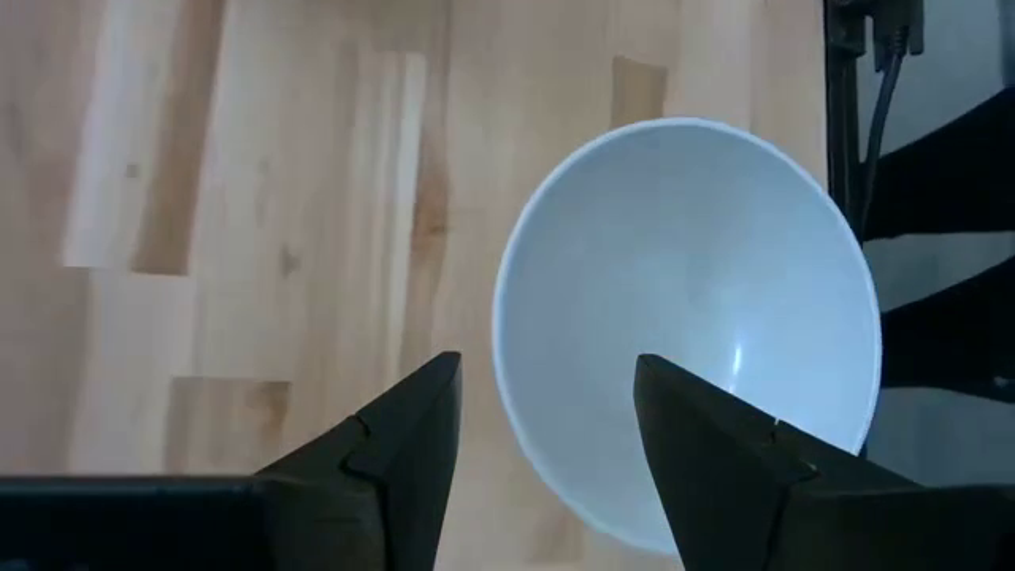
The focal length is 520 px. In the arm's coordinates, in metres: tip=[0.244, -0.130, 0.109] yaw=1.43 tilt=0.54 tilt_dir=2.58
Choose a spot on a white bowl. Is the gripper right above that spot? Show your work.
White bowl: pixel (692, 295)
Spot straight below the gripper: (469, 371)
Gap right in the image ~ 0.097 m
Gap up in the image ~ 0.033 m
Image right, in the arm's axes = (cos(yaw), sin(yaw)) = (cos(1.43), sin(1.43)) = (0.140, 0.990)
Image up, in the arm's axes = (-sin(yaw), cos(yaw)) = (-0.990, 0.140)
Move = gap right * image right + gap up * image up = 0.097 * (0.140, 0.990) + 0.033 * (-0.990, 0.140) = (-0.019, 0.101) m
Target = tip + move = (0.244, -0.130) + (-0.019, 0.101) = (0.225, -0.029) m
Distance to move = sqrt((-0.019)**2 + 0.101**2) = 0.103 m
Lined up (within 0.02 m)? 0.103 >= 0.02, so no
